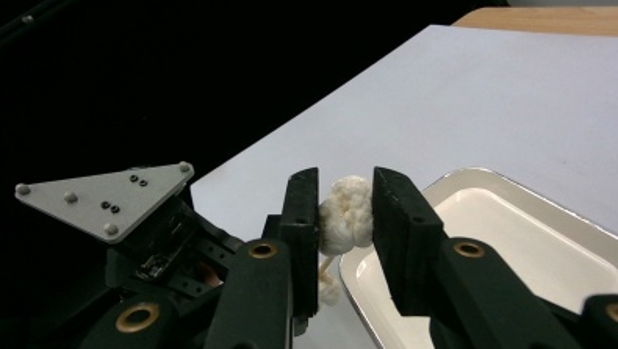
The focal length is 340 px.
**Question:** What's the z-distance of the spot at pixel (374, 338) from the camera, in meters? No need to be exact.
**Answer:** Roughly 0.22 m.

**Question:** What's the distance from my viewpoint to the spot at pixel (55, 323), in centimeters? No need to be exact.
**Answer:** Roughly 45 cm.

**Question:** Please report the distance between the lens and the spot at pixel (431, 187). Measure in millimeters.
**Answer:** Roughly 289 mm.

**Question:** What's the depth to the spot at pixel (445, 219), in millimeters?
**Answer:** Roughly 276 mm.

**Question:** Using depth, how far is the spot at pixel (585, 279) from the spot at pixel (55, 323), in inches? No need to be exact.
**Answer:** Roughly 22 in.

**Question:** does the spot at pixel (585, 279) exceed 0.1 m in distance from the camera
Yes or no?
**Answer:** Yes.

